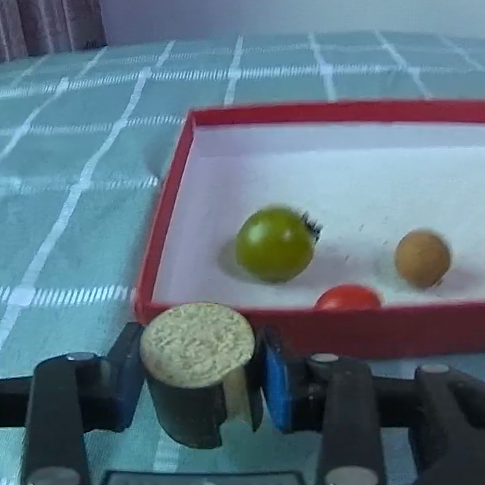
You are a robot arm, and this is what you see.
Operator: Let's figure out how wide the green tomato at (x=276, y=239) is. Report lengths in cm. Tell me briefly.
Robot: Just about 3.4 cm.
Operator: Next: the red box or the green tomato at (x=276, y=239), which is closer to the camera? Tell me briefly.
Robot: Going with the green tomato.
Operator: Tell me the distance from the viewpoint to the red cherry tomato at (x=337, y=291). Report lengths in cm. Answer in a sentence.
Robot: Its depth is about 18.9 cm.
